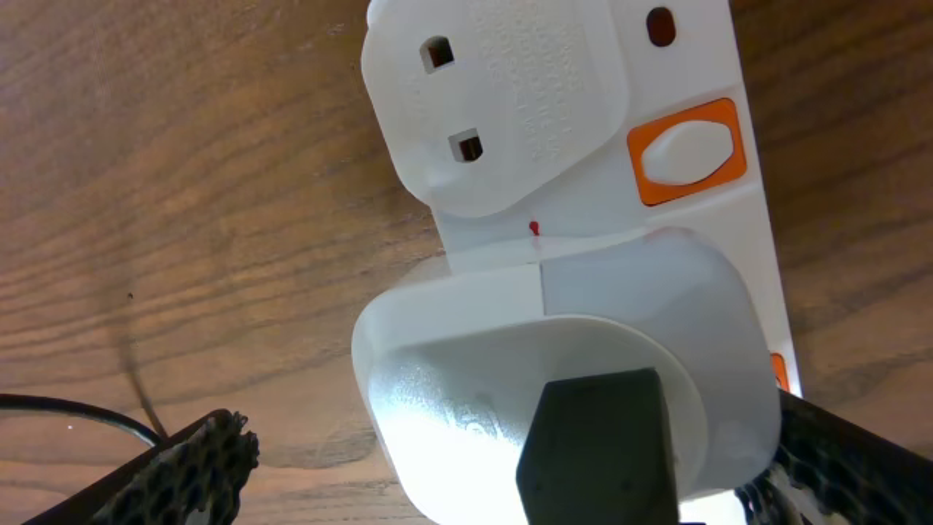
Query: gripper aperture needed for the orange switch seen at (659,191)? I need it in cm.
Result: 2.1 centimetres
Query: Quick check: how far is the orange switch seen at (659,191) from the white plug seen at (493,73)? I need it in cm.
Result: 3.9 centimetres
